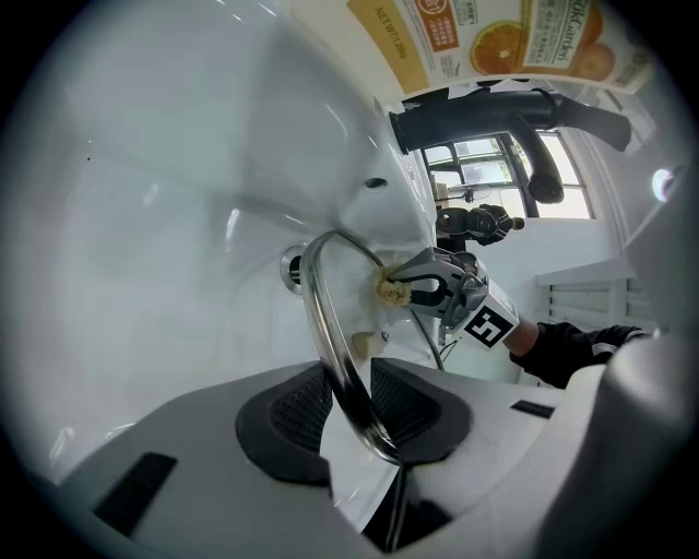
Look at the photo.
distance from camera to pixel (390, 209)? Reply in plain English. Approximately 7.1 inches.
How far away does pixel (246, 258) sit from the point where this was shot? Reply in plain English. About 5.4 inches from the camera.
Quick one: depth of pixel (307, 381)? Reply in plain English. Pixel (307, 381) sits about 2.8 inches away.
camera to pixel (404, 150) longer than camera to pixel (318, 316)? yes
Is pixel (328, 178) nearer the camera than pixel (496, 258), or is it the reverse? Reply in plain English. Pixel (328, 178) is nearer.
